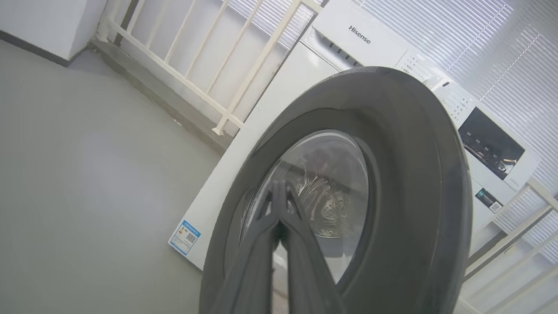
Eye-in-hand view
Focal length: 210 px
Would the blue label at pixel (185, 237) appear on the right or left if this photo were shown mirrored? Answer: right
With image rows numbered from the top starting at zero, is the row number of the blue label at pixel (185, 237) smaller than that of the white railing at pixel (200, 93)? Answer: no
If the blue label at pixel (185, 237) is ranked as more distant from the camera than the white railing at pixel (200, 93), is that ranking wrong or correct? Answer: wrong
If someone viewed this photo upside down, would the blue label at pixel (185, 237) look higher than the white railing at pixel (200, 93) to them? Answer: yes
